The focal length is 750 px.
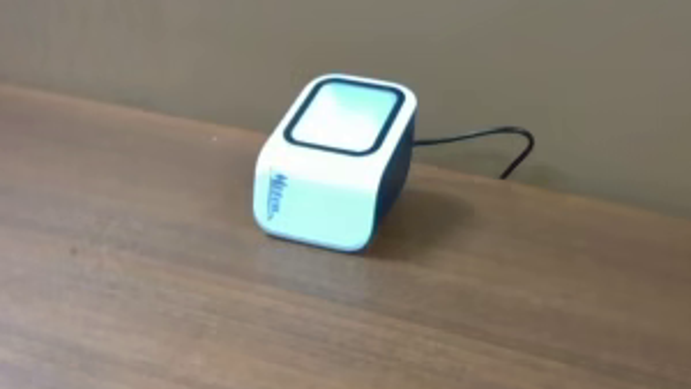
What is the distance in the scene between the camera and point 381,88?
0.564 meters

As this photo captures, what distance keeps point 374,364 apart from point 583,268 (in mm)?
183

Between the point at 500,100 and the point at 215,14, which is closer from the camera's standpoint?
the point at 500,100

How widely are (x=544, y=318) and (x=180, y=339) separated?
8.46 inches

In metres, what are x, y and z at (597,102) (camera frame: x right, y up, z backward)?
(0.206, 0.075, -0.589)

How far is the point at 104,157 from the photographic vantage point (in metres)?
0.653

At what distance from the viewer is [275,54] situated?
69.3cm

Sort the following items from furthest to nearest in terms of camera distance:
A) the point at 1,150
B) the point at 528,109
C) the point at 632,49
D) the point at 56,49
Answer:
the point at 56,49, the point at 1,150, the point at 528,109, the point at 632,49

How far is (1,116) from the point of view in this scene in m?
0.735

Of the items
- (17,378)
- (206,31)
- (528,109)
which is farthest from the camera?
(206,31)

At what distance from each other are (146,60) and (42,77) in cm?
13.3

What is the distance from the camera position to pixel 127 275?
0.489 meters

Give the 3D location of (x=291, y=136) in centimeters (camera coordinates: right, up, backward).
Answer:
(-3.6, 4.0, -53.1)

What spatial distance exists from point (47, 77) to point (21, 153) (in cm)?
17.9

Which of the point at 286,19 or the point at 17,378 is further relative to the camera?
the point at 286,19

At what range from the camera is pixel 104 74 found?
30.73 inches

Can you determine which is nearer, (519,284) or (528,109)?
(519,284)

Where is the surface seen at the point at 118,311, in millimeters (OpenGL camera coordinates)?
(-130, -68, -452)

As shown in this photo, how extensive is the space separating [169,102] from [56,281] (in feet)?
1.039

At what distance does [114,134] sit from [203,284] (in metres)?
0.274

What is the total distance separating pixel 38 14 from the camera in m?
0.782

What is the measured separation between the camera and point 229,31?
702mm

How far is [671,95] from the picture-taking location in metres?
0.562
